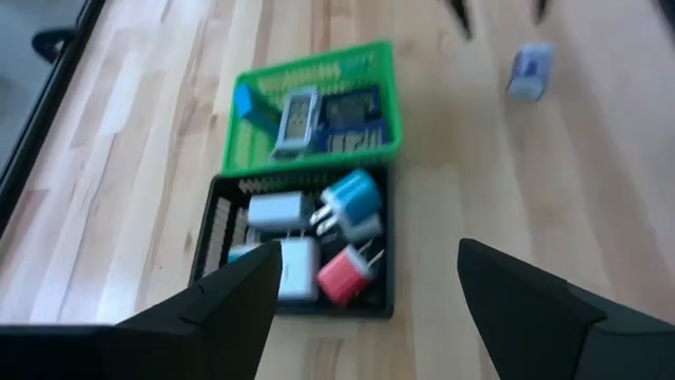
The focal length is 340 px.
displacement to the green tray at [339, 70], fingertip origin, gripper axes
I need it in metres. Round it.
left by 0.01; up by 0.05; forward by 0.25
How far ahead of your fingertips is the black tray at [224, 231], counting only the way the gripper faces? I need it in metres. Round it. Leave out the unit.
0.16
The gripper must shift which way to line up with the black tray at [224, 231], left or right?
left
